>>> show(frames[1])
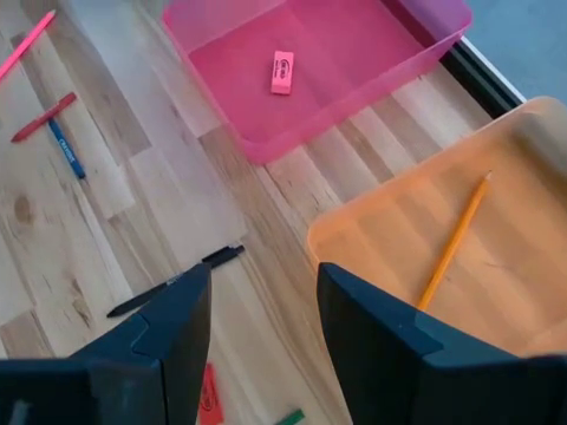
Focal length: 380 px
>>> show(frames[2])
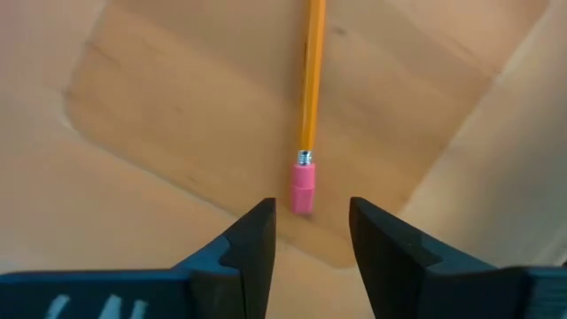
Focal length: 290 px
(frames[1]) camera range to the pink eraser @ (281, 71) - 423 mm
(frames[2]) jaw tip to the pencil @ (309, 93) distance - 53 mm
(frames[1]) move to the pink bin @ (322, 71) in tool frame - Right 88 mm, up 55 mm, forward 361 mm
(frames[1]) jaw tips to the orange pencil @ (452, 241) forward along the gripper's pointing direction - 233 mm
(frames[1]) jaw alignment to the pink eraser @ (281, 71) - Right 43 mm, up 54 mm
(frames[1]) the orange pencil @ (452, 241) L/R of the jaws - Right
